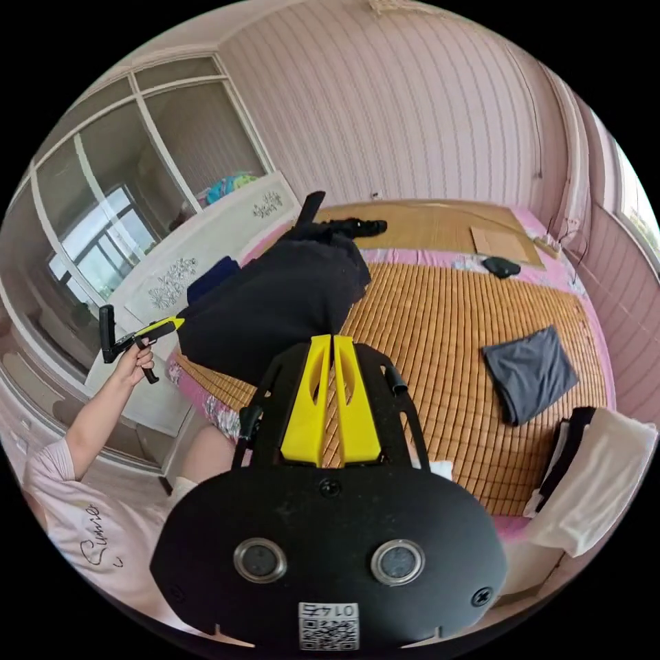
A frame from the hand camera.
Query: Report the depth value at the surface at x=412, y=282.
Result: 70.8cm
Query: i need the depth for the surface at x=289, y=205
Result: 155.9cm
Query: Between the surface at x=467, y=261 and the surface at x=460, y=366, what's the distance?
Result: 53.1cm
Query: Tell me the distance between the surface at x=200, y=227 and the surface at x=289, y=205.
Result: 88.2cm
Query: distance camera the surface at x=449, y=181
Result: 99.0cm
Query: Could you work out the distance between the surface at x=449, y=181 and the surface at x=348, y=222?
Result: 89.6cm
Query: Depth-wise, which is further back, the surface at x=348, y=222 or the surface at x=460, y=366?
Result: the surface at x=348, y=222
